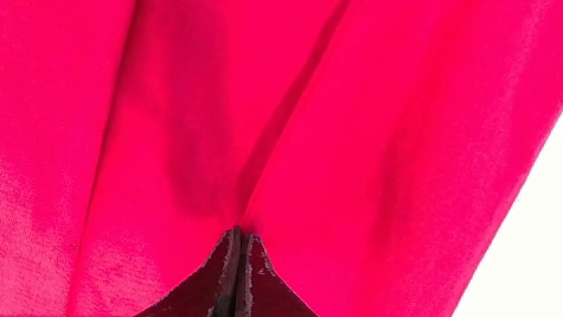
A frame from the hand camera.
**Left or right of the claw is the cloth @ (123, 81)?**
left

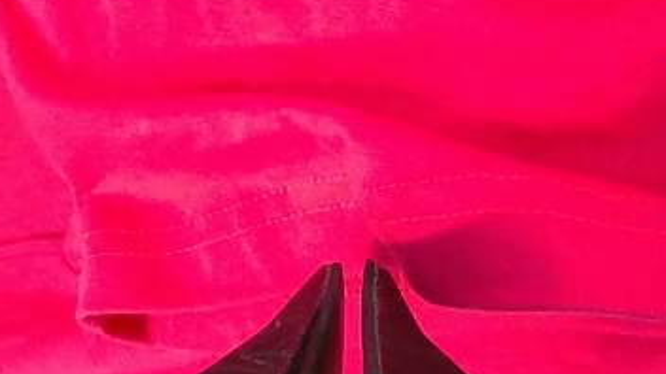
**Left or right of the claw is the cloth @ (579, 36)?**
right

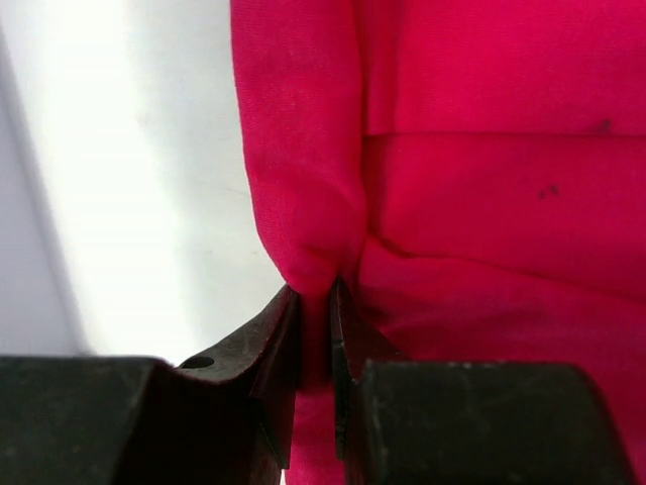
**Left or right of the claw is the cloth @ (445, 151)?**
right

